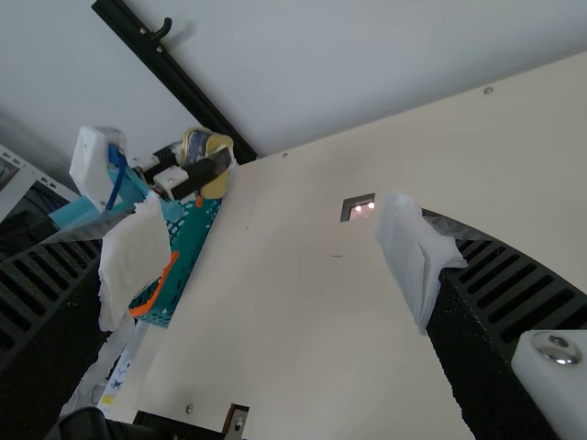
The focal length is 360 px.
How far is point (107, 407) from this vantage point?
43.37 inches

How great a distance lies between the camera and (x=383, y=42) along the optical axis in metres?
0.663

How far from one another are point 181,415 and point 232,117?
0.658 meters

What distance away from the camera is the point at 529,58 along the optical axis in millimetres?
618

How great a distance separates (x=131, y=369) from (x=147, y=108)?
667mm

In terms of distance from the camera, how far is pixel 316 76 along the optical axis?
2.468ft

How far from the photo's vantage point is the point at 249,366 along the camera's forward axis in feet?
1.852

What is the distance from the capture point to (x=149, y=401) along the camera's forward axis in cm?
63.9

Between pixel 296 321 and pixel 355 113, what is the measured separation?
0.478m

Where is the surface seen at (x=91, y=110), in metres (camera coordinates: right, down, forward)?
(-0.572, -0.308, 1.005)

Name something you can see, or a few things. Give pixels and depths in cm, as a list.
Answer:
- basket (190, 245): 80.8 cm

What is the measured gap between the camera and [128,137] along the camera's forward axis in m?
1.056

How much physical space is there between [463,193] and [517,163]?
8.2 centimetres

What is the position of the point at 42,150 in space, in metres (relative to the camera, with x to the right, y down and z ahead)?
(-0.869, -0.238, 1.229)

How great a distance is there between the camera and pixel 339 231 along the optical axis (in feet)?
2.048

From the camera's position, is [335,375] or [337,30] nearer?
[335,375]

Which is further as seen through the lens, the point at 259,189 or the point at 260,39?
the point at 259,189

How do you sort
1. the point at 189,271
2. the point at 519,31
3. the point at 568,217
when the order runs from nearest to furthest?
the point at 568,217
the point at 519,31
the point at 189,271
